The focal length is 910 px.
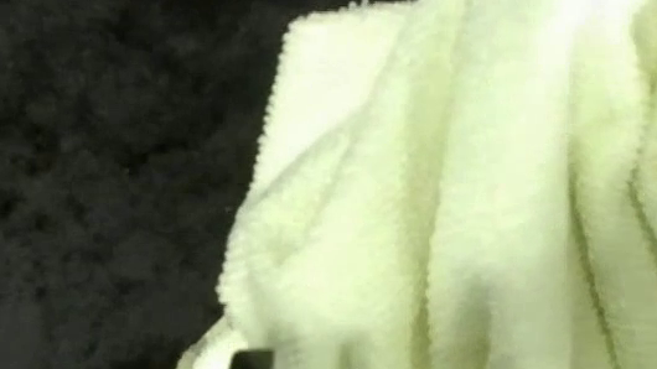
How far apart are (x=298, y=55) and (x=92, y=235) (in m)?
0.07

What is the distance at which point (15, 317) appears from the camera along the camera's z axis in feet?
0.71

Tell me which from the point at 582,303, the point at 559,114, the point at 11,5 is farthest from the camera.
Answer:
the point at 11,5

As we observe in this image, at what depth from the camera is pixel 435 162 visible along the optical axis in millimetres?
173

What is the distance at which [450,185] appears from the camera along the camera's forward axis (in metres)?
0.17

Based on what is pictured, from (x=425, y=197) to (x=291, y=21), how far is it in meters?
0.05

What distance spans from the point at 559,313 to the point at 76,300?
0.373ft

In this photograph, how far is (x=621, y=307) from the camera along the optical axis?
0.19 m

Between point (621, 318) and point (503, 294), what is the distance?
0.126 ft

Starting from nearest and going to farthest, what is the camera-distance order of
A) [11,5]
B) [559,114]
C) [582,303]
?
[559,114], [582,303], [11,5]

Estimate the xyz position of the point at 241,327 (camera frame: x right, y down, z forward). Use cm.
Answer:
(-1.7, 2.9, 18.0)

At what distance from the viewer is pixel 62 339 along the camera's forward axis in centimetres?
21.8

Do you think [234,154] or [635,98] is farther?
[234,154]

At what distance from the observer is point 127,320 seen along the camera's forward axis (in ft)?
0.71

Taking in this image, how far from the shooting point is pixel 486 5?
0.17 meters

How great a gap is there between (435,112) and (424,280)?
0.106ft

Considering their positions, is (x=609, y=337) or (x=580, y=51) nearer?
(x=580, y=51)

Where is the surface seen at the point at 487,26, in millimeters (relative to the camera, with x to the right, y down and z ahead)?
(29, -29, 168)

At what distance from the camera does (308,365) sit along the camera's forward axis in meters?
0.17

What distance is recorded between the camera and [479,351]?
173 mm

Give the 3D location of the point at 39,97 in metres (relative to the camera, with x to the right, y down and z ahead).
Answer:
(-0.065, -0.019, 0.210)

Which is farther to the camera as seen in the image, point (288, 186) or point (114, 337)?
point (114, 337)

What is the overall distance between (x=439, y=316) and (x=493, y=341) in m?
0.01
